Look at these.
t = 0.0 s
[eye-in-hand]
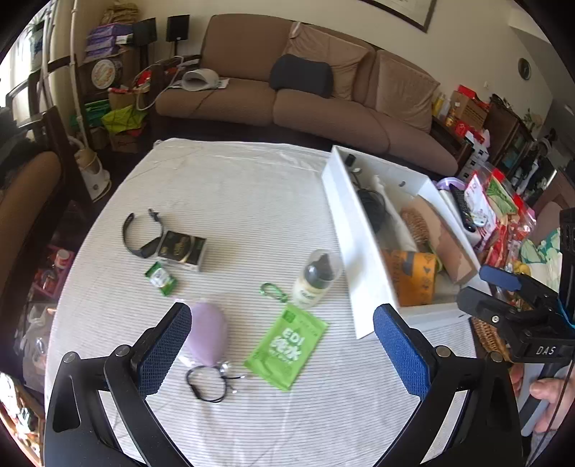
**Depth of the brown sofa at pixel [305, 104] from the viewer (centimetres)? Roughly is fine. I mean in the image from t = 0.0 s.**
96 cm

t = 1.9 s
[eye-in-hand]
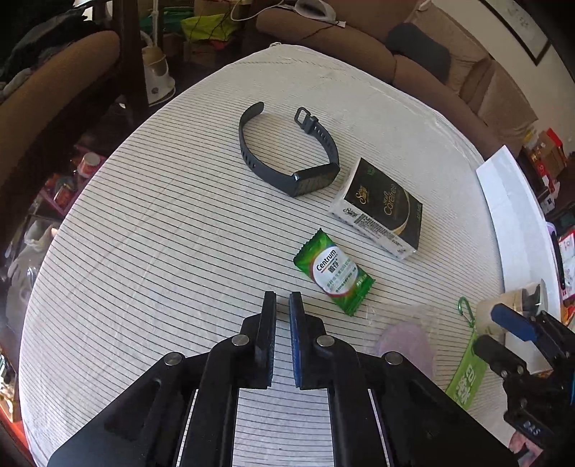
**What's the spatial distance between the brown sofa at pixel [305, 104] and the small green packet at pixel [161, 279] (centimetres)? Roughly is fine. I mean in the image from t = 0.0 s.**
104 cm

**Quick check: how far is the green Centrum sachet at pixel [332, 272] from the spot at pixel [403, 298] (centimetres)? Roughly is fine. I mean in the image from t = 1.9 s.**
7 cm

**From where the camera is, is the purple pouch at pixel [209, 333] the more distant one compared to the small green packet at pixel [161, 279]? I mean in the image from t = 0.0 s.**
no

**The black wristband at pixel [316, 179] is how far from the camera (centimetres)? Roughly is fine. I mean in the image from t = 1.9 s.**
16 cm

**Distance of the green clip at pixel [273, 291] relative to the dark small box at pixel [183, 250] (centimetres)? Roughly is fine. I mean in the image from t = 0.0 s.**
15 cm

